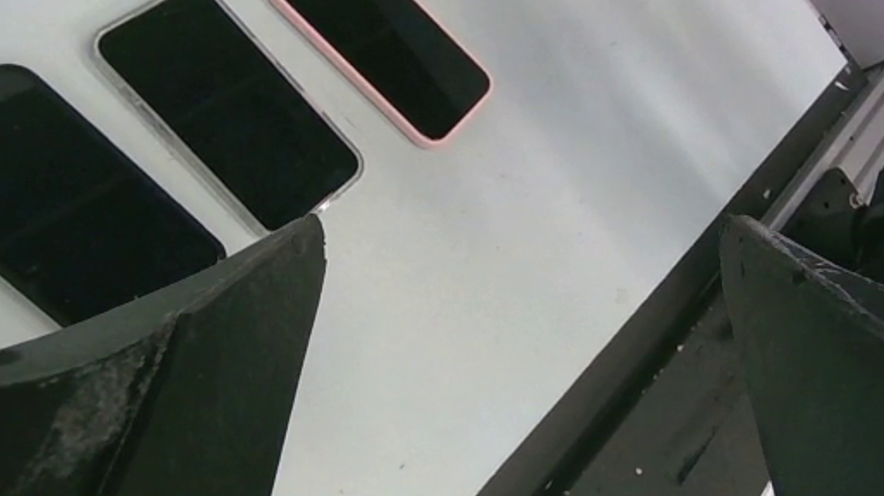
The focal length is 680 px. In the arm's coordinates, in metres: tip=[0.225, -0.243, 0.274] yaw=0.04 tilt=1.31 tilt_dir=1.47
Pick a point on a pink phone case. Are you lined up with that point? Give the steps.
Pink phone case: pixel (283, 6)
Spot straight below the gripper: (298, 351)
Error right in the image ≈ -0.036 m
Error up in the image ≈ 0.207 m
Image right, in the arm's axes = (cos(yaw), sin(yaw)) = (cos(0.04), sin(0.04)) = (0.999, 0.040)
Image up, in the arm's axes = (-sin(yaw), cos(yaw)) = (-0.040, 0.999)
Move = error right · image right + error up · image up = -0.036 · (0.999, 0.040) + 0.207 · (-0.040, 0.999) = (-0.044, 0.205) m
Target = tip + move = (0.225, -0.243) + (-0.044, 0.205) = (0.181, -0.038) m
Distance to move = √((-0.044)² + 0.205²) = 0.210 m
Lined up (within 0.02 m)? 0.210 ≥ 0.02, so no
